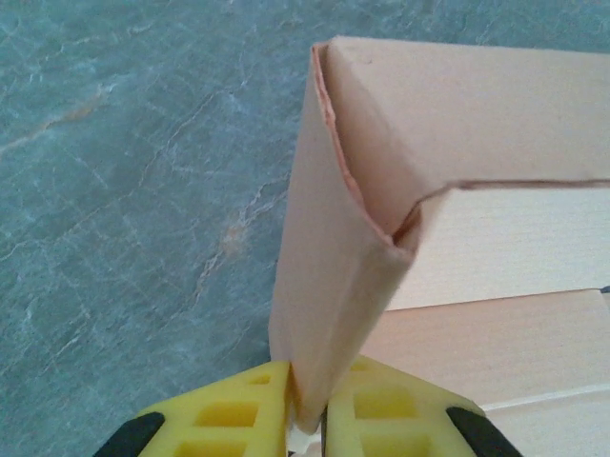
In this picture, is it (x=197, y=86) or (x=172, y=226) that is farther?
(x=197, y=86)

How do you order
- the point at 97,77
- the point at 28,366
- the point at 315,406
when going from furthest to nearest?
the point at 97,77 → the point at 28,366 → the point at 315,406

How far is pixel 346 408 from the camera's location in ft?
0.20

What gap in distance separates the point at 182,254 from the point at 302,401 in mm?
101

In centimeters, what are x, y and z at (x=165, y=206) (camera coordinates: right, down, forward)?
(-6.0, -1.0, 16.6)

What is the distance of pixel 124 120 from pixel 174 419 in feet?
0.53

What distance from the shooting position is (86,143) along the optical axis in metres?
0.17

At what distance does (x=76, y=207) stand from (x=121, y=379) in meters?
0.07

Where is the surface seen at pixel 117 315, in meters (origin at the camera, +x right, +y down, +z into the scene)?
(-0.070, 0.033, 0.142)

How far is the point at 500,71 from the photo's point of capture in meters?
0.06

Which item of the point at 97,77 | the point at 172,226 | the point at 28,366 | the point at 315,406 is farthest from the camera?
the point at 97,77

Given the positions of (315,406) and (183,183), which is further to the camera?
(183,183)

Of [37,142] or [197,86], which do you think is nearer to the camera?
[37,142]

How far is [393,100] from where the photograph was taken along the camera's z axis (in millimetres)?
52

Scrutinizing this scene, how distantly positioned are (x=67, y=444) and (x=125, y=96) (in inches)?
6.08

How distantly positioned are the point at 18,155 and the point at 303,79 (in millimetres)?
148

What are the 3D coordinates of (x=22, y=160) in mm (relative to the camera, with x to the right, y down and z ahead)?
(-123, -31, 164)

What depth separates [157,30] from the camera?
21.5cm

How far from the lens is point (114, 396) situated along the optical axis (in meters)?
0.13

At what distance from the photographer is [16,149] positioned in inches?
6.54

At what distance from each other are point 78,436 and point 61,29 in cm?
20.3

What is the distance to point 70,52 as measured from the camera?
196mm

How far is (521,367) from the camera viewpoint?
0.13m
